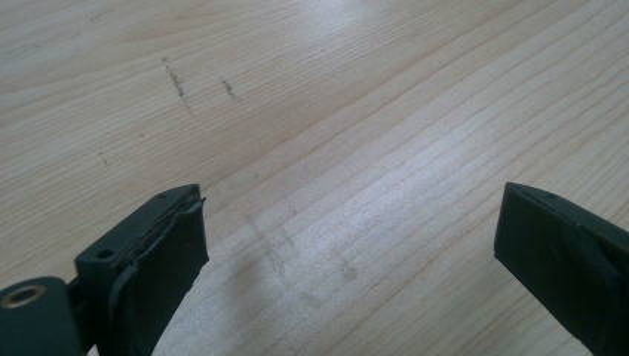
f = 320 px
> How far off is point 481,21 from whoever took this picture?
~168 millimetres
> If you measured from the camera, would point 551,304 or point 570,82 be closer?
point 551,304
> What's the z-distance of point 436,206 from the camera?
~125 millimetres
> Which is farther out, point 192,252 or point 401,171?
point 401,171
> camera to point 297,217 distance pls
~126 millimetres
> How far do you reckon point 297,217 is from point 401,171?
~47 millimetres
